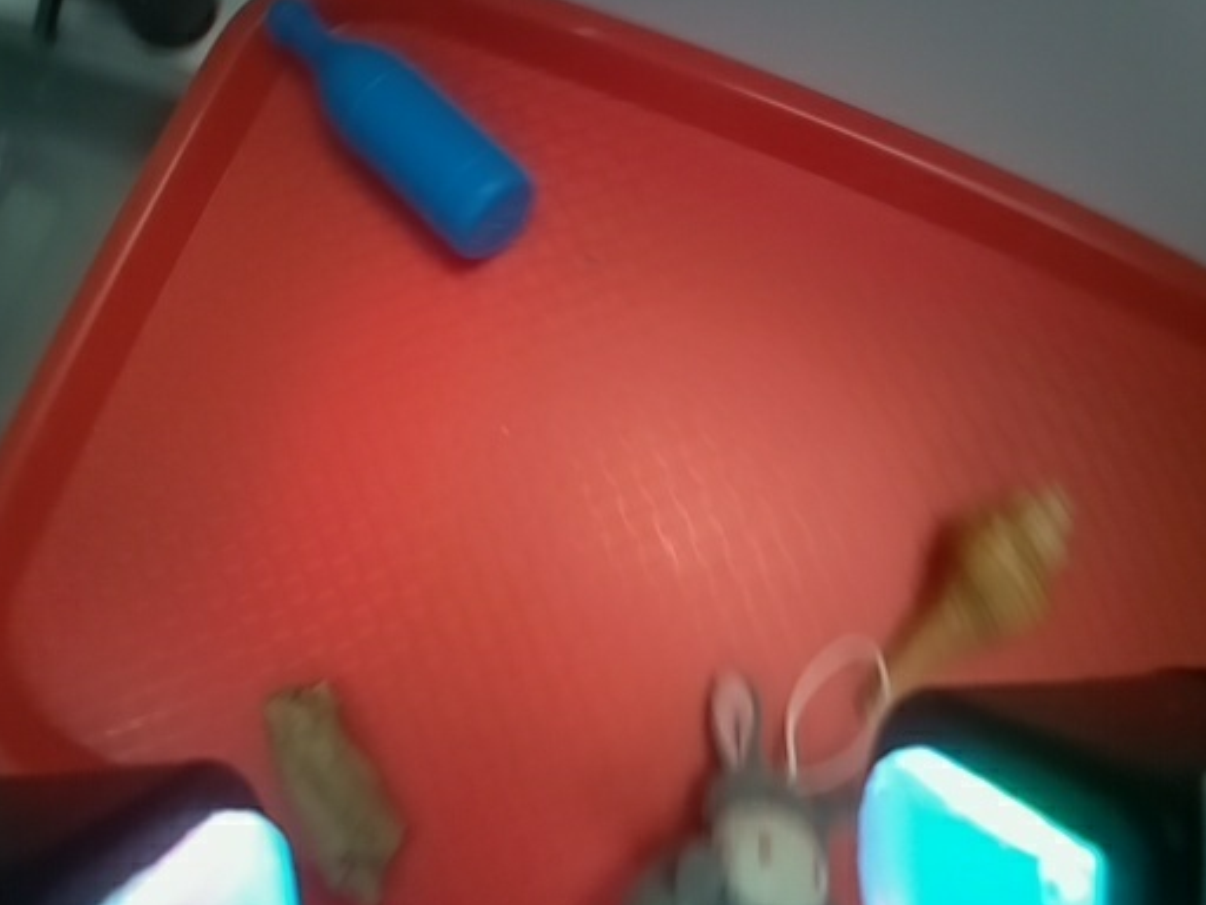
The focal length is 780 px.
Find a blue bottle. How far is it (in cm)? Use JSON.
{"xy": [451, 173], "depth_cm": 23.2}
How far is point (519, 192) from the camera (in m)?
0.24
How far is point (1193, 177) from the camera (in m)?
0.25
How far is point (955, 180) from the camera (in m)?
0.25
